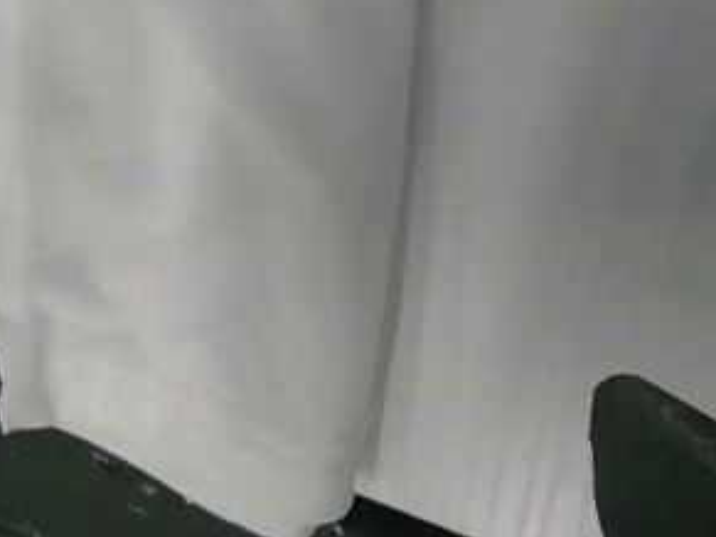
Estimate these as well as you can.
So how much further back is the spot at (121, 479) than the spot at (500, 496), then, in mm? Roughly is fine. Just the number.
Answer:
43
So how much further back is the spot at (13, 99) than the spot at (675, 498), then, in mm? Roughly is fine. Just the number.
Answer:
88
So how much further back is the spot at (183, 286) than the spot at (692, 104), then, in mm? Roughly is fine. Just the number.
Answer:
52
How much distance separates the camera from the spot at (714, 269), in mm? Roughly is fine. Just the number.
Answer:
163
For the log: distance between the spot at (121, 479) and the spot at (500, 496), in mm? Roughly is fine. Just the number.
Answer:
92
